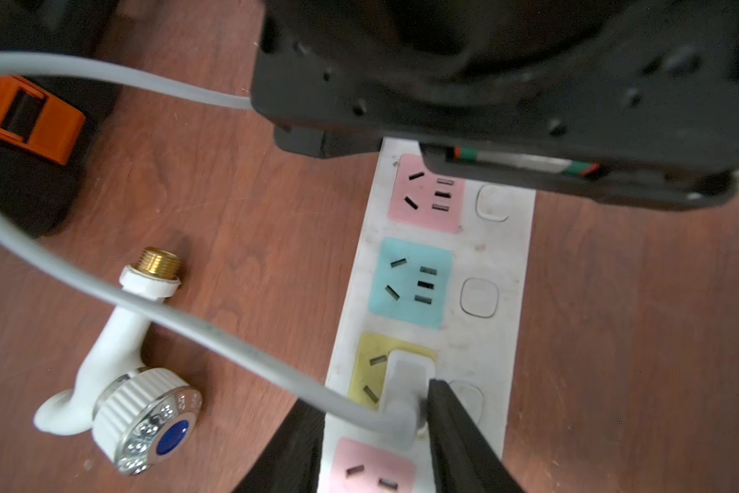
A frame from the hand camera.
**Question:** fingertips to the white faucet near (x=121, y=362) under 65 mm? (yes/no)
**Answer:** no

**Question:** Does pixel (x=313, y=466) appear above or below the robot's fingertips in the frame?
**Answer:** below

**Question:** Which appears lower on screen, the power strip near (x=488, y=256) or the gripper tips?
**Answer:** the gripper tips

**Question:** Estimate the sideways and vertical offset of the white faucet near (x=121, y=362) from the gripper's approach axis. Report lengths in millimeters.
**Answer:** left 140 mm, down 30 mm

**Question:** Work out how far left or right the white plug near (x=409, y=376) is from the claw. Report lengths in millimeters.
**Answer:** right 10 mm

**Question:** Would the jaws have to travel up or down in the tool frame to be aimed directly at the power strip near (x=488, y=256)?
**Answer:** up

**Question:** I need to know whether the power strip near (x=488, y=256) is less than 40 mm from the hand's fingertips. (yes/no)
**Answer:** no

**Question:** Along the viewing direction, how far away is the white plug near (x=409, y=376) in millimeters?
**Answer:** about 107 mm

